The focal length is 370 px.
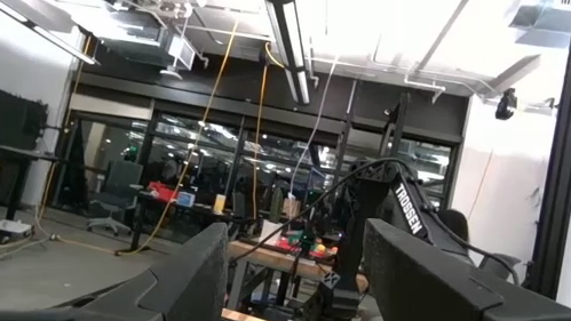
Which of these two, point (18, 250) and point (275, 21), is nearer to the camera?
point (275, 21)

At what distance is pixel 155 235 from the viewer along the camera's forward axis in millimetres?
4601

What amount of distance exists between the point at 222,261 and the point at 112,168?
525.3 centimetres

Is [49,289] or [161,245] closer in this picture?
[49,289]

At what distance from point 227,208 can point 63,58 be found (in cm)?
313.3

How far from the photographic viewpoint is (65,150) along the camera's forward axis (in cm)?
492.7

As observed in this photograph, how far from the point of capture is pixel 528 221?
3.23m

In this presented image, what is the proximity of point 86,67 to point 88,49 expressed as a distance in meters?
0.29

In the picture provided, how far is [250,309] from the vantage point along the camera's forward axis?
264.7 cm

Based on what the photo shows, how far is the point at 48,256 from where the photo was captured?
357.9 cm

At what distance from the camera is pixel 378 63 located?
13.895 feet

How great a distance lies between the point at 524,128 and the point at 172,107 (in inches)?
159.23

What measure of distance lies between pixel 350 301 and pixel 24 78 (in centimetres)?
512.2

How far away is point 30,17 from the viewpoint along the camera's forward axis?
150.53 inches

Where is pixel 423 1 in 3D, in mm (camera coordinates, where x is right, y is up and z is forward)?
(1108, 1280, 3101)

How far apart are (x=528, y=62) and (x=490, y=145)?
83.5 cm

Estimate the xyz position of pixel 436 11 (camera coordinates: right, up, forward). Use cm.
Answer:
(124.3, 123.1, 319.1)

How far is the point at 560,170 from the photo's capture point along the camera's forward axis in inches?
28.85

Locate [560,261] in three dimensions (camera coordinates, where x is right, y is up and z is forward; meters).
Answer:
(0.497, -0.184, 0.697)

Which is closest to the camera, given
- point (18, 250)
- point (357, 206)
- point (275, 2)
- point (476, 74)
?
point (357, 206)

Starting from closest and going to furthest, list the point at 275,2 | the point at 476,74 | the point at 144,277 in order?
the point at 144,277 → the point at 275,2 → the point at 476,74

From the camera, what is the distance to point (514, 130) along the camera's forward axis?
367.6 cm
